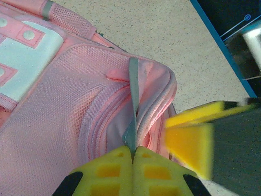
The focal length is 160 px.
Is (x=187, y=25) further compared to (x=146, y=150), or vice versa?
(x=187, y=25)

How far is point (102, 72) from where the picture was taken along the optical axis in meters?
0.18

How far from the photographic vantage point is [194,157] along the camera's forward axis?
0.10 m

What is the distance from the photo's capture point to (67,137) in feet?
0.45

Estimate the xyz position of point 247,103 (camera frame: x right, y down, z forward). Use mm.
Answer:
(107, 6, 143)

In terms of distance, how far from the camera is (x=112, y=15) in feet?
1.29

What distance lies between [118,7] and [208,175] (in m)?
0.43

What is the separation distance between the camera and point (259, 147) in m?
0.09

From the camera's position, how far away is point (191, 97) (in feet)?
1.36

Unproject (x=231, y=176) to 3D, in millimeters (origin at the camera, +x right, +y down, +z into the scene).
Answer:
(59, 46, 91)

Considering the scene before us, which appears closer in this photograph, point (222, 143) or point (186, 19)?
point (222, 143)

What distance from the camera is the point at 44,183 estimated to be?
0.437 feet

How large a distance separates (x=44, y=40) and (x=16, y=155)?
134mm

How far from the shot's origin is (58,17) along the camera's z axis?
242 millimetres

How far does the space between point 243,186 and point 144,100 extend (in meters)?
0.07

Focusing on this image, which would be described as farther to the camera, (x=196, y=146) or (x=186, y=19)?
(x=186, y=19)

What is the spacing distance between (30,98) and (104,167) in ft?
0.42
